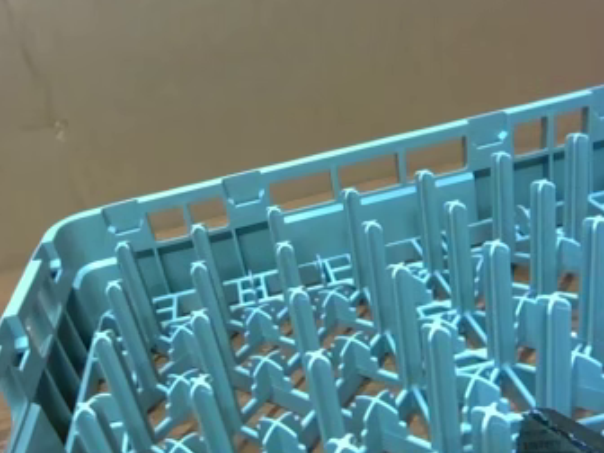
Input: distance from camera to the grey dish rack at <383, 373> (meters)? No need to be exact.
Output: Estimated at 0.35 meters.
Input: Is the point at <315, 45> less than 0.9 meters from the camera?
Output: yes
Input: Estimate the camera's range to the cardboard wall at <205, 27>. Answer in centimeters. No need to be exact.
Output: 54 centimeters from the camera.
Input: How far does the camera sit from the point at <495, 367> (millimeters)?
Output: Around 349 millimeters.
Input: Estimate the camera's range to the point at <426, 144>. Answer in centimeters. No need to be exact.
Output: It's 44 centimeters away.
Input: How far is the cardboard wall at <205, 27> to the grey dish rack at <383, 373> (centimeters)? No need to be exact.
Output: 36 centimeters or so.
